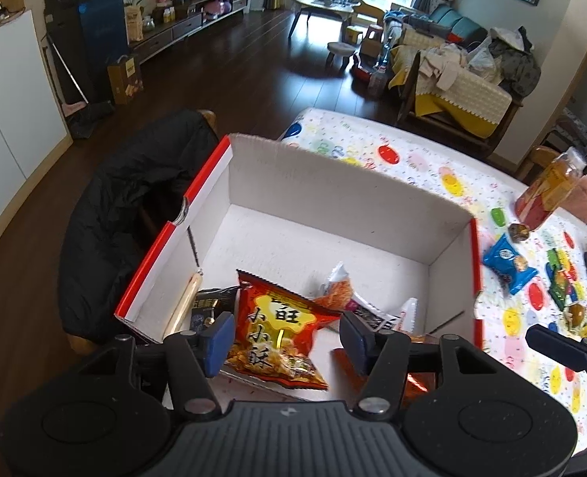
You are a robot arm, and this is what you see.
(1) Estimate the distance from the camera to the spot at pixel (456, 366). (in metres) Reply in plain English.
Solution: 0.07 m.
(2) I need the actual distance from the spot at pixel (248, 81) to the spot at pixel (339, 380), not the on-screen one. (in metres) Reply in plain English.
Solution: It comes to 2.20 m.
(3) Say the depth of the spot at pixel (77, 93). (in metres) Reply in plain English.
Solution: 1.43 m from the camera.
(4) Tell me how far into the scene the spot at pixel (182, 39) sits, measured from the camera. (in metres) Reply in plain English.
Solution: Close to 2.34 m.
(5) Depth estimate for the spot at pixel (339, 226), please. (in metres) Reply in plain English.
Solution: Around 0.35 m.
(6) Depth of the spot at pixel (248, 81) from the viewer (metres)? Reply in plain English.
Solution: Its depth is about 2.00 m.
